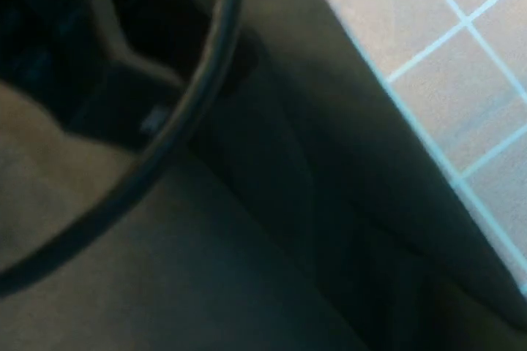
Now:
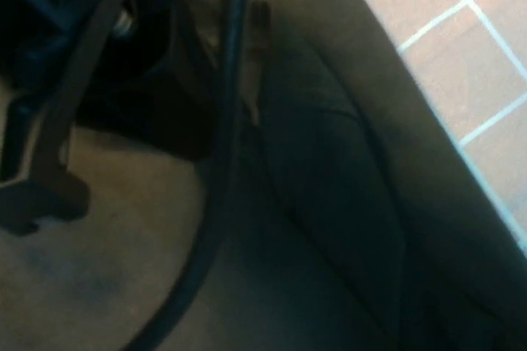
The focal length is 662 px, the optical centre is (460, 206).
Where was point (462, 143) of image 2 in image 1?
[390, 80]
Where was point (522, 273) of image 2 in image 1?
[452, 211]
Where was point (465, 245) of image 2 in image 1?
[393, 184]
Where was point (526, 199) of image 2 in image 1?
[457, 136]
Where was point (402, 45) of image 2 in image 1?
out of view
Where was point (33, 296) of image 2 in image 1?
out of view
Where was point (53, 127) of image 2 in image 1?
moved
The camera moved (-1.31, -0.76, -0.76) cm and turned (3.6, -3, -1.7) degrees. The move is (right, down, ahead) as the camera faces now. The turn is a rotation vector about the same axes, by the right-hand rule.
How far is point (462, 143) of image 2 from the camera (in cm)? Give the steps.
Match in image 1: (390, 80)
Lens distortion: small
With the camera's turn undone = (390, 80) rotated by (-3.6, 3, 1.7) degrees = (429, 122)
Shift in x = 429 − 462 = -33 px
Pixels from centre = 429 − 460 = -31 px
Depth = (focal length × move right − pixels from centre × move ahead) ÷ shift = (662 × (-1.31) − (-31) × (-0.76)) ÷ (-33) = (-867.22 − 23.56) ÷ (-33) = -890.78 ÷ (-33) = 27.0 cm
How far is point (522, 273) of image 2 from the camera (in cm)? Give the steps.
Match in image 1: (452, 211)
Lens distortion: small
With the camera's turn undone = (452, 211) rotated by (-3.6, 3, 1.7) degrees = (486, 253)
Shift in x = 486 − 522 = -36 px
Pixels from centre = 486 − 460 = 26 px
Depth = (focal length × move right − pixels from centre × move ahead) ÷ shift = (662 × (-1.31) − 26 × (-0.76)) ÷ (-36) = (-867.22 − (-19.76)) ÷ (-36) = -847.46 ÷ (-36) = 23.5 cm
